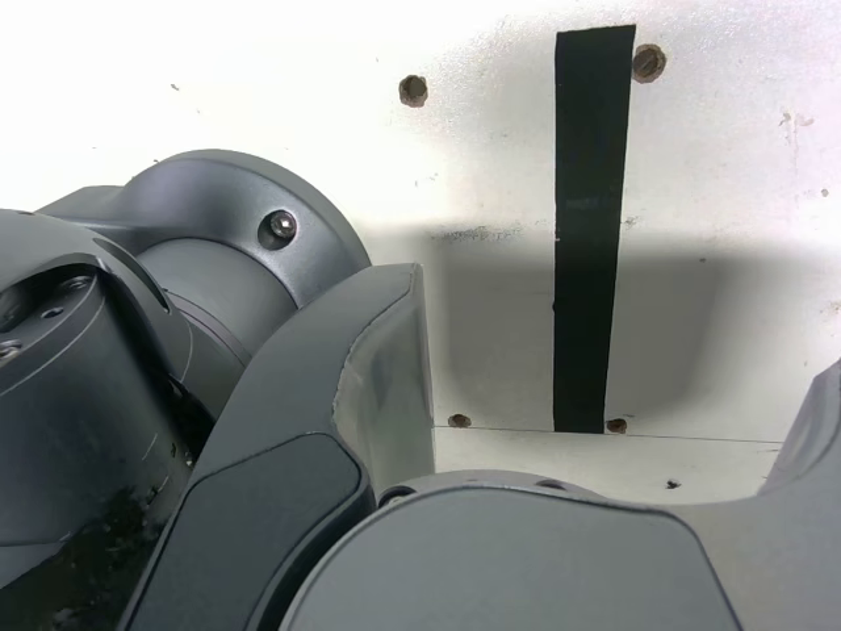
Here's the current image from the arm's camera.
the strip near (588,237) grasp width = 2.0 cm
